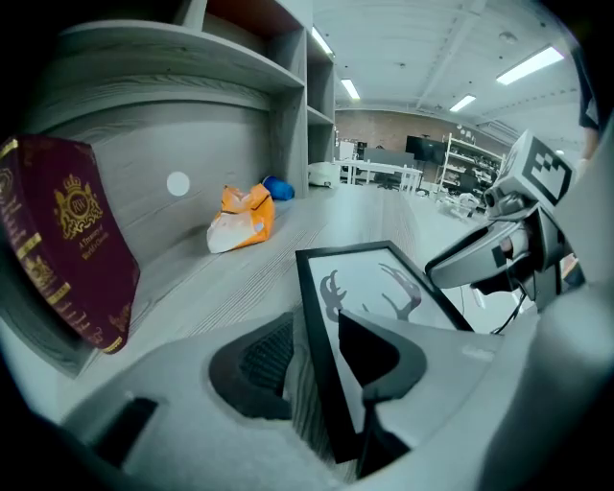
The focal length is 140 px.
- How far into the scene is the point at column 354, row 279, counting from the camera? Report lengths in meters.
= 0.156
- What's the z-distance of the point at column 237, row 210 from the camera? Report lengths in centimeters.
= 20.4
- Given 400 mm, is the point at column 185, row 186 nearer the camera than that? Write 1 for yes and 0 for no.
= 1
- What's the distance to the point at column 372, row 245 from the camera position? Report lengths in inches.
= 8.1
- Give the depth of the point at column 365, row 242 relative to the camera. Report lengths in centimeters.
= 23.7
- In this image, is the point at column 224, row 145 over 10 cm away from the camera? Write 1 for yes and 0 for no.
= 1
